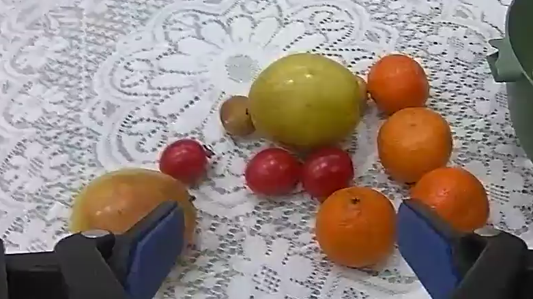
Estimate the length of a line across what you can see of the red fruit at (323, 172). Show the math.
True span ≈ 3.2 cm
Edge pixels: (302, 184), (350, 158)
Span in pixels = sqrt((350 - 302)^2 + (184 - 158)^2) = 55 px
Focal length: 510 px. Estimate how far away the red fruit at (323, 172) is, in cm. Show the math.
Depth = focal length * true span / span in pixels = 510 * 3.2 / 55 = 29.7 cm
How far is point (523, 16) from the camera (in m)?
0.329
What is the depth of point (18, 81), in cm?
40.8
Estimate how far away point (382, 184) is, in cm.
31.5
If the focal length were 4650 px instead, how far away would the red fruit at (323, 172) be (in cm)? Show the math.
Depth = focal length * true span / span in pixels = 4650 * 3.2 / 55 = 270.5 cm
